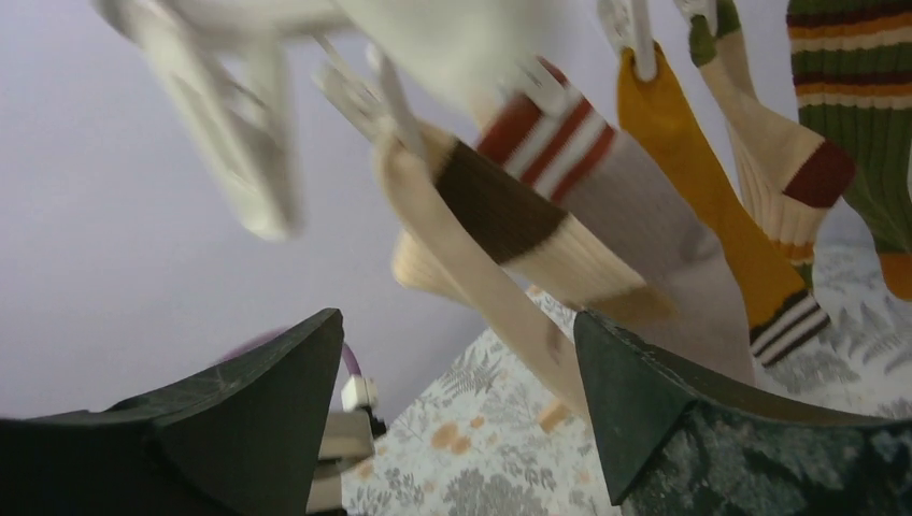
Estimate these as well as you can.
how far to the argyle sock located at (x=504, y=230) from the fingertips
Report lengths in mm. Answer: Around 61 millimetres to the argyle sock located at (x=504, y=230).
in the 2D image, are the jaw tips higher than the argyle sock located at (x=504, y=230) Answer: No.
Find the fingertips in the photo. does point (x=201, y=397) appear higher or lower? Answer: Point (x=201, y=397) is lower in the photo.
